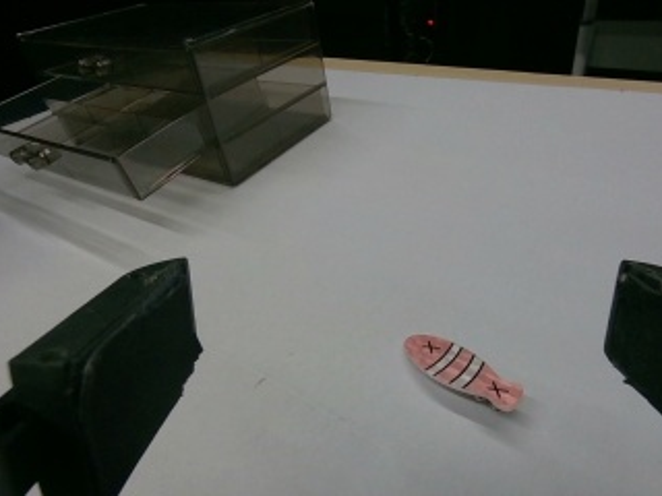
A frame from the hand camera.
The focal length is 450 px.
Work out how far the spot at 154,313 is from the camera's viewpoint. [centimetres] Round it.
Seen from the camera, the spot at 154,313 lies at a depth of 7 cm.
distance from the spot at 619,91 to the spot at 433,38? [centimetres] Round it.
The segment joining the spot at 619,91 and the spot at 433,38 has a length of 121 cm.
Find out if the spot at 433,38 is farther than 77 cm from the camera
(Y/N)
Y
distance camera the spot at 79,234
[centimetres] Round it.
The distance from the camera to the spot at 79,234 is 33 cm.
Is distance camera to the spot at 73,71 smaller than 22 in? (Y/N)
Y
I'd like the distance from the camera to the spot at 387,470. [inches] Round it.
Seen from the camera, the spot at 387,470 lies at a depth of 6 in.
